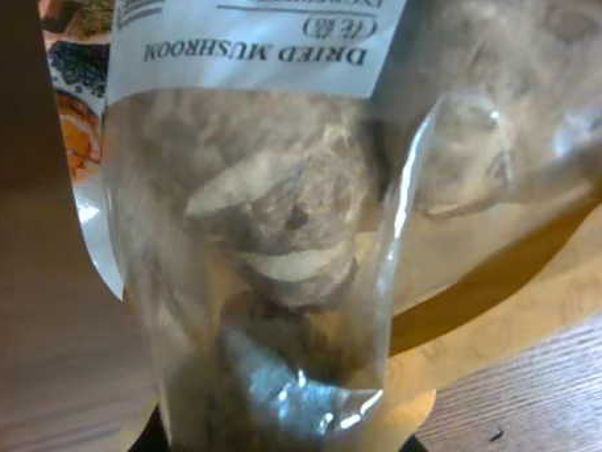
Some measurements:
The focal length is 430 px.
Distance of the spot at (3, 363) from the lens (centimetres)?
15.4 cm

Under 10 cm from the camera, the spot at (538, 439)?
no

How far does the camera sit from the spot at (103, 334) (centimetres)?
15.6 cm

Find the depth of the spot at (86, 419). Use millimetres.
156 mm

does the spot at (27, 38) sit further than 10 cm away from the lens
yes

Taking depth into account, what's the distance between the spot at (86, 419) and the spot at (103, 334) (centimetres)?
3.3 cm

